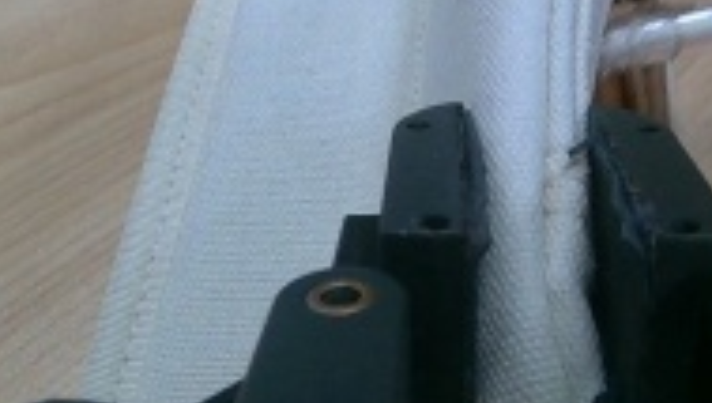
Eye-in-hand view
[request] Which of these is closer to the viewer: pixel (427, 193) or the pencil case at (337, 114)?
[reply] Pixel (427, 193).
[request] Need depth of pixel (126, 310) from the camera.
[reply] 0.175 meters.
[request] What's the z-distance of pixel (231, 212) from the camera?
[reply] 0.180 meters.
